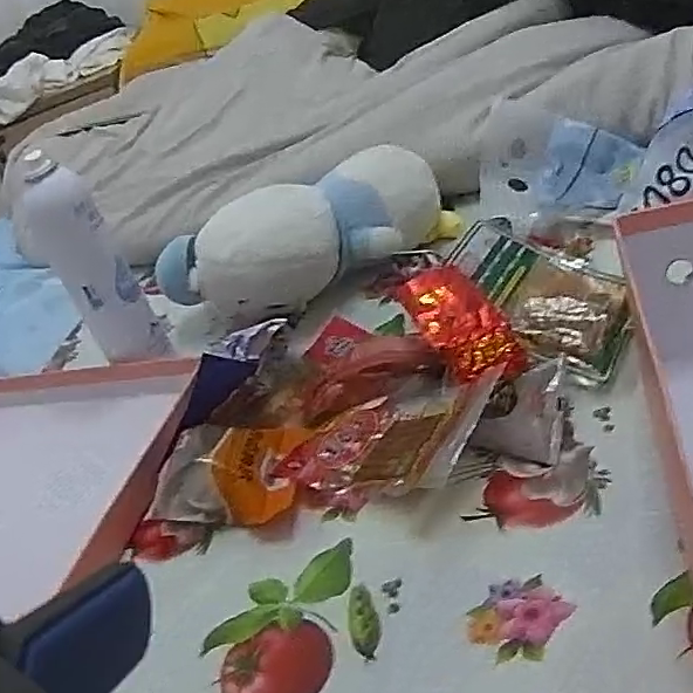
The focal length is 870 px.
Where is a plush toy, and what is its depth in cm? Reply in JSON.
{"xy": [275, 248], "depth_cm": 72.0}
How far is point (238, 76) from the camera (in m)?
1.212
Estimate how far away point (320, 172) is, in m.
0.862
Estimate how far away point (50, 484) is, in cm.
66.8
